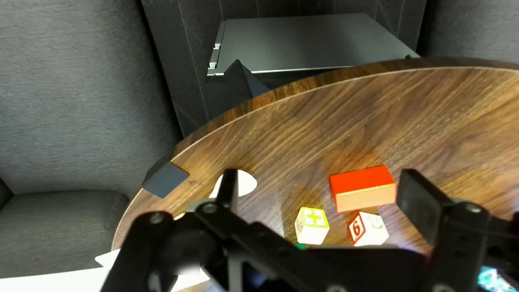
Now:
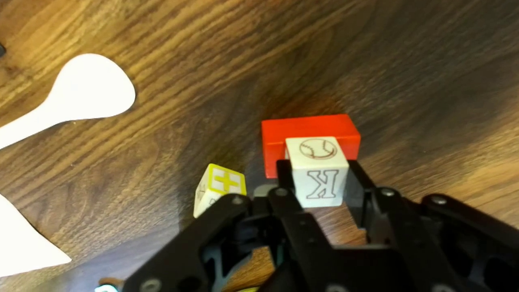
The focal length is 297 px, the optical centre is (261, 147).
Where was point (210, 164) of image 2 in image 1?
[301, 207]
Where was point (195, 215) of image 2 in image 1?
[298, 241]
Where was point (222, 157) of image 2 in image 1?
[308, 202]
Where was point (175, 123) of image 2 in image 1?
[277, 190]
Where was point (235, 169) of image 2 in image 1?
[317, 207]
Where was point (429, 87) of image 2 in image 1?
[438, 140]
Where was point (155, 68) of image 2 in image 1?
[264, 166]
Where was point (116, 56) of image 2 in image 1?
[244, 165]
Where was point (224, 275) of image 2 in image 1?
on the gripper
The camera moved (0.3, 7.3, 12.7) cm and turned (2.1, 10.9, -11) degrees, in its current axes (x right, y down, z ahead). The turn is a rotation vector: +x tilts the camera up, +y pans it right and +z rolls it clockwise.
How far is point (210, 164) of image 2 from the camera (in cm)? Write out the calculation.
Match in image 1: (301, 207)
Lens distortion: small
With the camera's turn undone = (301, 207) rotated by (-2.1, -10.9, 11) degrees = (231, 219)
Disparity in y = 219 - 164 = 55 px
Pixels from centre = 219 - 147 = 72 px
Depth = (focal length · move down - pixels from centre · move ahead) / disparity = (297 · 7.3 - 72 · 12.7) / 55 = (2168.1 - 914.4) / 55 = 1253.7 / 55 = 22.8 cm
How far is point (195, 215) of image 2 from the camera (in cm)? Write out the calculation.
Match in image 1: (298, 241)
Lens distortion: small
With the camera's turn undone = (298, 241) rotated by (-2.1, -10.9, 11) degrees = (222, 253)
Disparity in y = 253 - 215 = 38 px
Pixels from centre = 253 - 147 = 106 px
Depth = (focal length · move down - pixels from centre · move ahead) / disparity = (297 · 7.3 - 106 · 12.7) / 38 = (2168.1 - 1346.2) / 38 = 821.9 / 38 = 21.6 cm
